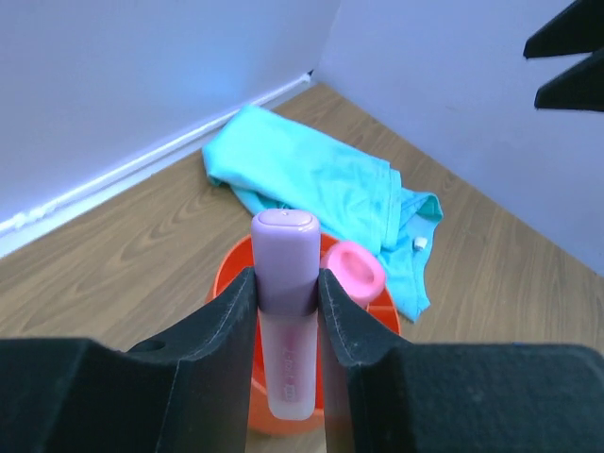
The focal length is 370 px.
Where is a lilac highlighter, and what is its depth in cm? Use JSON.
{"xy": [286, 235], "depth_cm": 12.1}
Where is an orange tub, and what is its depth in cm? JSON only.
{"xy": [260, 420], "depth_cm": 24.3}
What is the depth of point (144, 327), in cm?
31.4
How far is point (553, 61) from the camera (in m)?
0.530
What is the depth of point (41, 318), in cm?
29.0
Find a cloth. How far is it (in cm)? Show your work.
Position in the image: (277, 162)
Endpoints: (226, 124), (426, 259)
Span in pixels = sqrt((426 - 226)^2 + (259 - 124)^2) = 241 px
True span: about 31.2 cm
Distance from the camera = focal length * true span / span in pixels = 370 * 31.2 / 241 = 47.9 cm
